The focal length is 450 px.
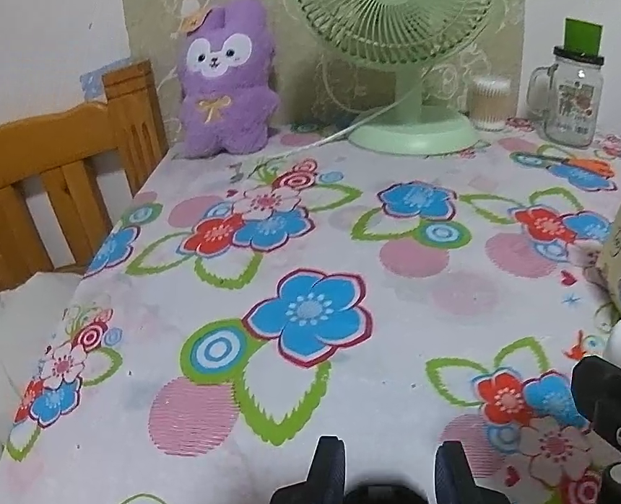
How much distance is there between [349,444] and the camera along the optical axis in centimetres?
20.7

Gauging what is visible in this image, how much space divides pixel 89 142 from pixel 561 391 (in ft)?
2.274

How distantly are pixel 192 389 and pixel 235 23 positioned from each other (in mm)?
490

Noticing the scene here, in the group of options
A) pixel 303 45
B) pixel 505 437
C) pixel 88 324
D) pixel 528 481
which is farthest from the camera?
pixel 303 45

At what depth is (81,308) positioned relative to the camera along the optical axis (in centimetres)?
33.8

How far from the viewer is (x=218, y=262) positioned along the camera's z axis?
0.363 metres

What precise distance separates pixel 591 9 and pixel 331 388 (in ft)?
2.345

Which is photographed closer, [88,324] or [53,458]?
[53,458]

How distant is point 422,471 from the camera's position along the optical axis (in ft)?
0.617

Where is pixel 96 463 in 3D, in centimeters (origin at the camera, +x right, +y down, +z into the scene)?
(-12.8, 11.2, 21.2)

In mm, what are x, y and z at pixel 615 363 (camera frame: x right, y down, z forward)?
(91, 30, 107)

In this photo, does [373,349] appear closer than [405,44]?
Yes

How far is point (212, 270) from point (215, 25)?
1.264 ft

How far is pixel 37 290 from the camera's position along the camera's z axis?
494mm

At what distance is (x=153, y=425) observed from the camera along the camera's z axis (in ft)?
0.759

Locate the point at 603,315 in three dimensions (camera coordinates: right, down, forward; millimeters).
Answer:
(203, 38, 259)

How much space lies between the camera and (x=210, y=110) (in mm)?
550

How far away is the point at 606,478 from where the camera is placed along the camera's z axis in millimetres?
54

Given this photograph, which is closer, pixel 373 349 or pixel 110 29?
pixel 373 349

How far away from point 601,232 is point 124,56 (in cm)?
67.2

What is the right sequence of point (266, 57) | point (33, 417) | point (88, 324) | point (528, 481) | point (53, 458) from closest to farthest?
point (528, 481)
point (53, 458)
point (33, 417)
point (88, 324)
point (266, 57)

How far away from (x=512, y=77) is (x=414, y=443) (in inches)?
24.66

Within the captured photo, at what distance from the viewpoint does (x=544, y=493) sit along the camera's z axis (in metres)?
0.164
